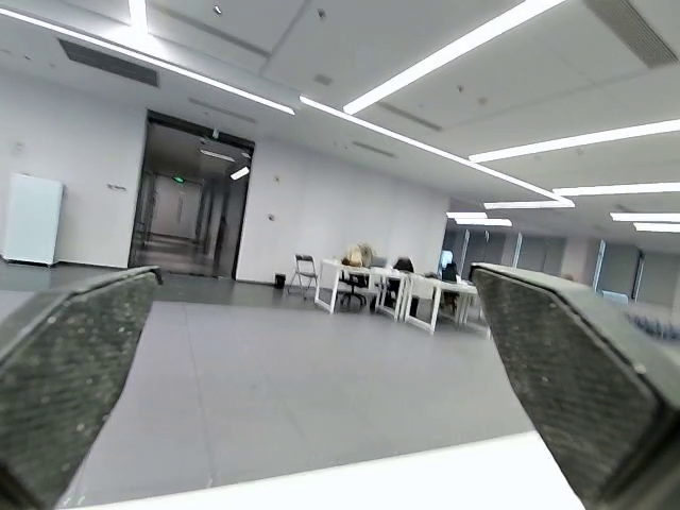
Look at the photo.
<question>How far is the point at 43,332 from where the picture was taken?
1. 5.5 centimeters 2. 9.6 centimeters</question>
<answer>1. 5.5 centimeters</answer>
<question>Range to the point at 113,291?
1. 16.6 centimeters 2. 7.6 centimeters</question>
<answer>2. 7.6 centimeters</answer>
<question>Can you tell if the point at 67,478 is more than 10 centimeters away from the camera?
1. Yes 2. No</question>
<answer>2. No</answer>
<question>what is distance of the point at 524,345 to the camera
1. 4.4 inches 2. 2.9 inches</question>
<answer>2. 2.9 inches</answer>
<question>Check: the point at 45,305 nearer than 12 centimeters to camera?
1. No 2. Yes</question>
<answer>2. Yes</answer>
